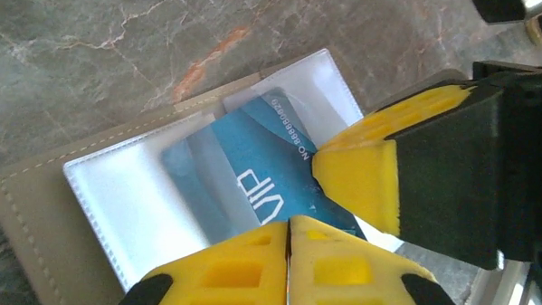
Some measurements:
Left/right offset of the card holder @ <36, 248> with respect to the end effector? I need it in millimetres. 68 to the left
